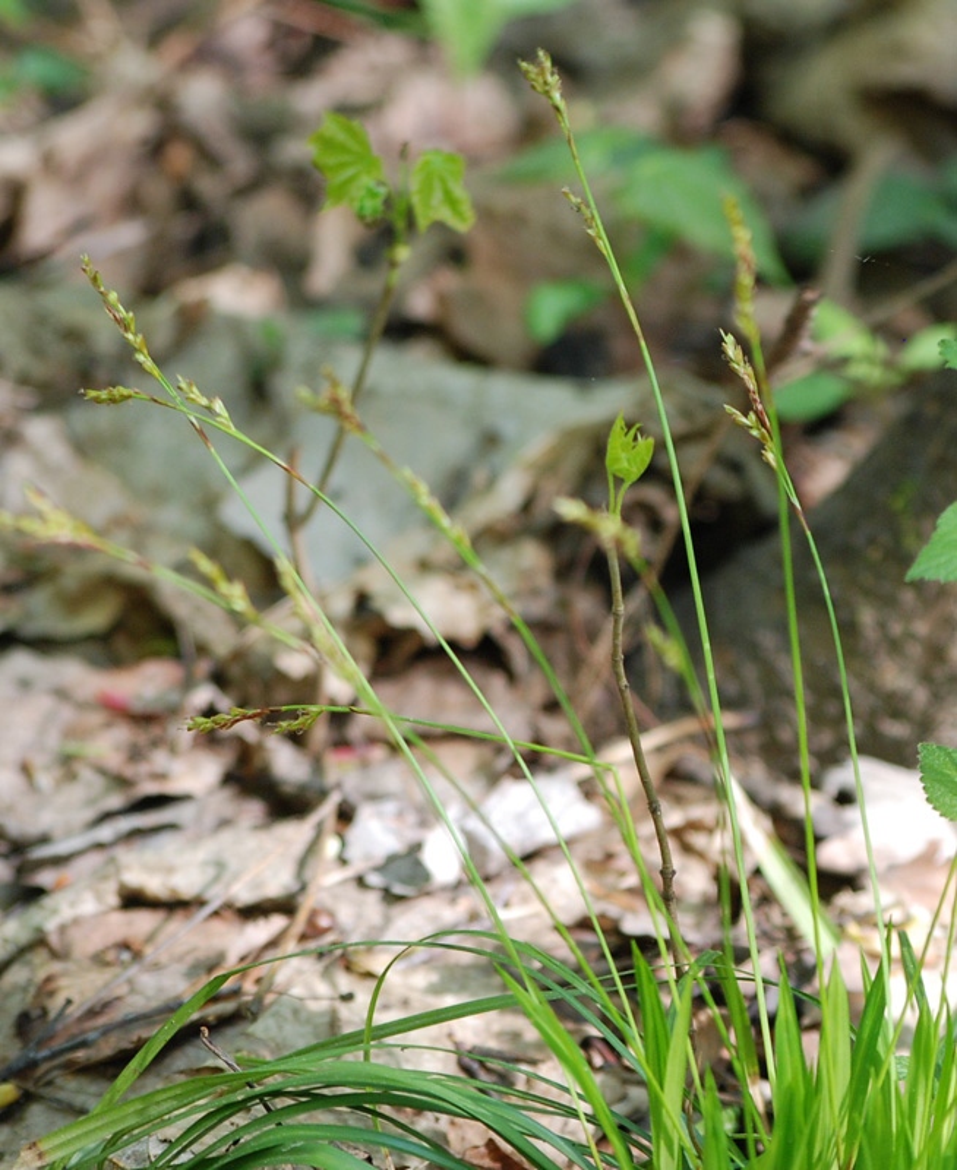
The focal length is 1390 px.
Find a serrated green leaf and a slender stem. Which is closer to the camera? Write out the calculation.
Serrated green leaf: at (346, 161), depth ~ 34.4 cm
Slender stem: at (641, 758), depth ~ 27.0 cm
Compare the depths: 27.0 < 34.4
Answer: slender stem
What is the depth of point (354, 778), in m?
0.412
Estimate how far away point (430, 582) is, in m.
0.453
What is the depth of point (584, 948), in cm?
34.4
